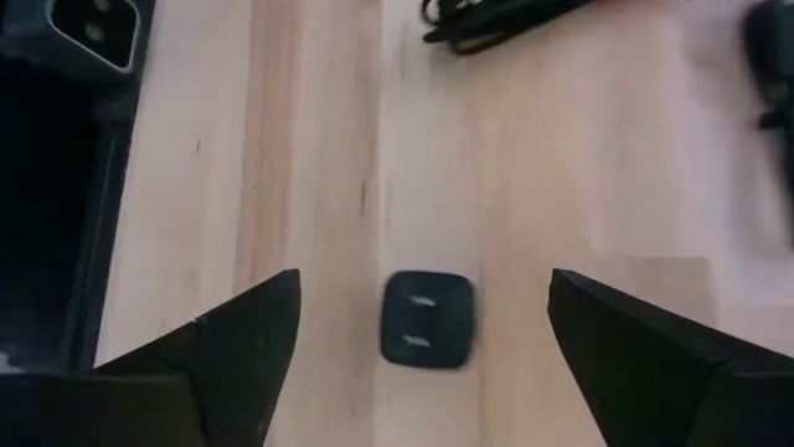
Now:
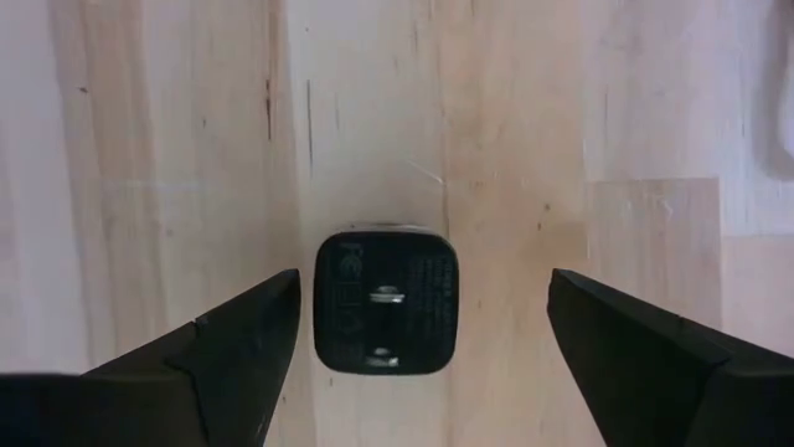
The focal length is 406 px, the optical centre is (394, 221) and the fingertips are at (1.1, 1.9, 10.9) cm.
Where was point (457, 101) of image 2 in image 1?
[490, 200]
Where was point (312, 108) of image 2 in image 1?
[391, 198]
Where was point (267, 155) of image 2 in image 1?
[359, 225]
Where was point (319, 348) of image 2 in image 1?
[383, 347]
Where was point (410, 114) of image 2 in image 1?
[457, 207]
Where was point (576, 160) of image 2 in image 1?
[582, 241]
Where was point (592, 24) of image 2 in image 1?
[590, 150]
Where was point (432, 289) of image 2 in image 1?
[459, 306]
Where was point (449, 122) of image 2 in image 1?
[485, 213]
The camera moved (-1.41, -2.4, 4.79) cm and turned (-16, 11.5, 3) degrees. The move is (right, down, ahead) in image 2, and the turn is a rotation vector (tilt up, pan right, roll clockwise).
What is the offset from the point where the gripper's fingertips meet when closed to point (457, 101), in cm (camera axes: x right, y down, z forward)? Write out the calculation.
Same point in image 1: (490, 200)
Lens distortion: small
Without the rotation = (490, 200) rotated by (16, -11.5, -3) degrees = (405, 80)
Shift in x = 405 − 457 = -52 px
Pixels from centre = 405 − 394 = 11 px
Depth = (focal length × move right − pixels from centre × move ahead) ÷ shift = (406 × (-1.41) − 11 × 4.79) ÷ (-52) = (-572.46 − 52.69) ÷ (-52) = -625.15 ÷ (-52) = 12.0 cm
Right of the camera = (x − centre x) × depth ÷ focal length = (457 − 394) × 12.0 ÷ 406 = 1.9 cm
Down from the camera = (y − centre y) × depth ÷ focal length = (101 − 221) × 12.0 ÷ 406 = -3.5 cm
Offset = (right, down, depth) − fingertips = (1.9, -3.5, 12.0) − (1.1, 1.9, 10.9) = (0.8, -5.4, 1.1) cm
Between the fingers? no
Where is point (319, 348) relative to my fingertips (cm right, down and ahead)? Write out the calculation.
Same point in image 1: (383, 347)
Lens distortion: small
Without the rotation = (383, 347) rotated by (16, -11.5, -3) degrees = (305, 234)
Shift in y = 234 − 348 = -114 px
Pixels from centre = 234 − 221 = 13 px
Depth = (focal length × move down − pixels from centre × move ahead) ÷ shift = (406 × (-2.4) − 13 × 4.79) ÷ (-114) = (-974.4 − 62.27) ÷ (-114) = -1036.67 ÷ (-114) = 9.1 cm
Right of the camera = (x − centre x) × depth ÷ focal length = (319 − 394) × 9.1 ÷ 406 = -1.7 cm
Down from the camera = (y − centre y) × depth ÷ focal length = (348 − 221) × 9.1 ÷ 406 = 2.8 cm
Offset = (right, down, depth) − fingertips = (-1.7, 2.8, 9.1) − (1.1, 1.9, 10.9) = (-2.8, 0.9, -1.8) cm
Between the fingers? maybe
